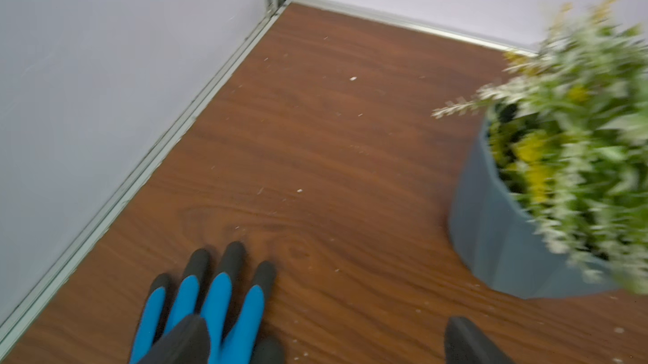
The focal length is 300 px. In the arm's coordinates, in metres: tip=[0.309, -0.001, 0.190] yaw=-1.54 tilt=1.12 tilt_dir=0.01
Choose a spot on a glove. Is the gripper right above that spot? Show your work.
Glove: at (214, 305)
Going straight down, the gripper lands at: (312, 363)
Error right in the image ≈ -0.077 m
Error up in the image ≈ 0.033 m
Image right, in the arm's axes = (cos(yaw), sin(yaw)) = (cos(-1.54), sin(-1.54)) = (0.031, -1.000)
Image up, in the arm's axes = (-sin(yaw), cos(yaw)) = (1.000, 0.031)
Move = error right · image right + error up · image up = -0.077 · (0.031, -1.000) + 0.033 · (1.000, 0.031) = (0.031, 0.078) m
New position = tip + move = (0.309, -0.001) + (0.031, 0.078) = (0.340, 0.077) m
Distance to move = √(0.031² + 0.078²) = 0.084 m
Lined up (within 0.02 m)? 0.084 ≥ 0.02, so no
